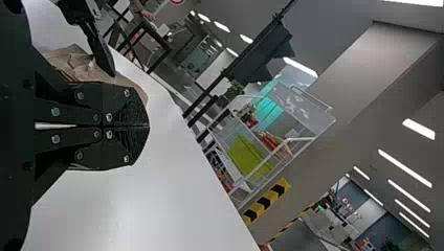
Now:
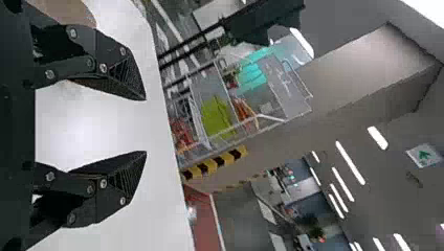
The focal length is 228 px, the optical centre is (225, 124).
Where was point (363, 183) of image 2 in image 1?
[430, 185]
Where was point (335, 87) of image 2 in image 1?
[350, 92]
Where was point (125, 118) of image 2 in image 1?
[168, 153]
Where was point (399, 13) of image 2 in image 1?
[380, 10]
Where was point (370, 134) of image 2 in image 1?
[409, 128]
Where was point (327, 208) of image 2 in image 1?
[404, 231]
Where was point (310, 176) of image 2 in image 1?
[368, 198]
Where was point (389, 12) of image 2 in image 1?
[370, 12]
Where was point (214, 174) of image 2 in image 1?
[262, 216]
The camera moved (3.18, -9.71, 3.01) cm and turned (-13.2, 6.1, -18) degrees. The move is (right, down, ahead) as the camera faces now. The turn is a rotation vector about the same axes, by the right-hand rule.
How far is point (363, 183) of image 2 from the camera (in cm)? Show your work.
Match in image 1: (430, 185)
Lens distortion: small
Corrected for the turn = (430, 185) rotated by (13.2, -6.1, 18) degrees = (363, 178)
Shift in y = 178 - 183 = -5 px, too small to triangulate
Depth by eye: about 554.4 cm
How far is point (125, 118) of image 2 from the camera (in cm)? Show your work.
Match in image 1: (168, 153)
Lens distortion: small
Corrected for the turn = (168, 153) rotated by (13.2, -6.1, 18) degrees = (143, 77)
Shift in y = 77 - 118 = -41 px
Pixels from centre = 77 - 124 = -47 px
Depth = (focal length * move down - pixels from centre * move ahead) / shift = (228 * (-9.71) - (-47) * 3.01) / (-41) = (-2213.88 - (-141.47)) / (-41) = -2072.41 / (-41) = 50.5 cm
